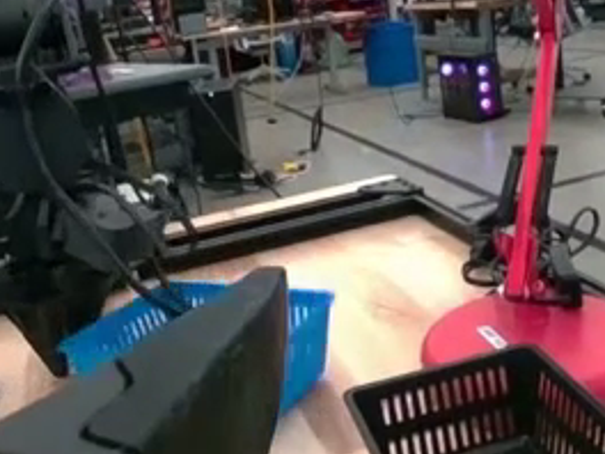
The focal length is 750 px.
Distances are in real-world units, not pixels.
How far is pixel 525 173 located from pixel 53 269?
0.333 m

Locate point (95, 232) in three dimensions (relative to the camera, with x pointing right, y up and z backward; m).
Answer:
(-0.133, -0.003, -0.507)

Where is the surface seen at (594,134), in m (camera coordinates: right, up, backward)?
(1.832, 0.580, -4.458)

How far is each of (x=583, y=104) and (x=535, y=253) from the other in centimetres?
502.4

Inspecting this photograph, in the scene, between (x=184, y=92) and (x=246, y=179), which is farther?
(x=246, y=179)

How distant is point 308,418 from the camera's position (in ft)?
1.591

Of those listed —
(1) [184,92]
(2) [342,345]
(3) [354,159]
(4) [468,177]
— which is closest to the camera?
(2) [342,345]

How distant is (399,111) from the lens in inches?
216.68

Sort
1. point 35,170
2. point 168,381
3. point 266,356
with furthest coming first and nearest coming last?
point 35,170
point 266,356
point 168,381

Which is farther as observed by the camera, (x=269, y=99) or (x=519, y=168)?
(x=269, y=99)

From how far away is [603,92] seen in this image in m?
5.142

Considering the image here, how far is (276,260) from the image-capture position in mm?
769

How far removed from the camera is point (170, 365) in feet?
0.253

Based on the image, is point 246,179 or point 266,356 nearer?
point 266,356

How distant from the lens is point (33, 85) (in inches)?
17.98

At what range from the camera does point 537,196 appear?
482mm

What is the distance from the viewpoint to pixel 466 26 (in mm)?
5418

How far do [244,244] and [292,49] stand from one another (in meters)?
4.798

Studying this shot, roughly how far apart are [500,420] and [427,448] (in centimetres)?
4.5

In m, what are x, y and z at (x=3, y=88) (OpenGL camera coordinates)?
(-0.172, 0.081, -0.449)

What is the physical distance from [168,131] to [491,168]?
167.3cm

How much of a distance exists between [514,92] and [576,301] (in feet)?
17.257

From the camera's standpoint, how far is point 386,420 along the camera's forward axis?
410 mm
